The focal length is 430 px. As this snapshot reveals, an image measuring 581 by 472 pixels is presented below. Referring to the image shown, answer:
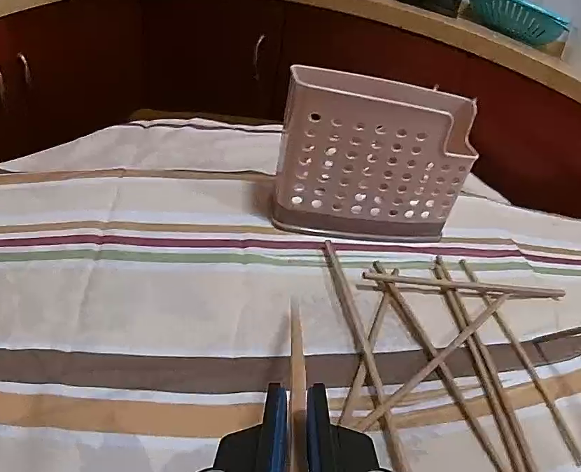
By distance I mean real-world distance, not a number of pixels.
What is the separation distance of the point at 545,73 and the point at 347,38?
368 millimetres

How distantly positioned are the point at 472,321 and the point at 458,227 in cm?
15.8

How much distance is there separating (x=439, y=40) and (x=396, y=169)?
457 millimetres

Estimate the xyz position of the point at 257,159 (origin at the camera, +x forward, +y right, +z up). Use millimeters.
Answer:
(537, -42, 97)

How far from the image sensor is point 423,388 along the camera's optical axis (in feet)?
0.96

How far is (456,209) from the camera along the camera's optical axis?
0.50 metres

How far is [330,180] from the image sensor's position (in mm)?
383

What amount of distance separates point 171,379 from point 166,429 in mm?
37

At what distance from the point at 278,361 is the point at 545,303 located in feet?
0.97

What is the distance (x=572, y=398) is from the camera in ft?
0.98

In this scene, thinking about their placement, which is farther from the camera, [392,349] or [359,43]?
[359,43]

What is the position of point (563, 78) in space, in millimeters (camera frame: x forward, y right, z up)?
(616, 474, 295)

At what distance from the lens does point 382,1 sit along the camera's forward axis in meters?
0.74

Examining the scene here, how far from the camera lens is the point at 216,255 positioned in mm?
369

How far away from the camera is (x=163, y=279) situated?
338 millimetres

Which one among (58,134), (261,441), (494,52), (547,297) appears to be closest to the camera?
(261,441)

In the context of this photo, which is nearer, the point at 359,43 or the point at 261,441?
the point at 261,441

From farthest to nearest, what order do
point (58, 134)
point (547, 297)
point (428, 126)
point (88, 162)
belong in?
point (58, 134) > point (88, 162) > point (547, 297) > point (428, 126)

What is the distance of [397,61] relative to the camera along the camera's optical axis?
744 millimetres

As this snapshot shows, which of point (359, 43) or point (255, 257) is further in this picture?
point (359, 43)

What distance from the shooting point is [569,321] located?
0.38 m

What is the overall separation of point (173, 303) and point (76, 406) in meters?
0.11

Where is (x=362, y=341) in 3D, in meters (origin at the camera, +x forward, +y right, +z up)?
(0.308, 0.053, -0.077)
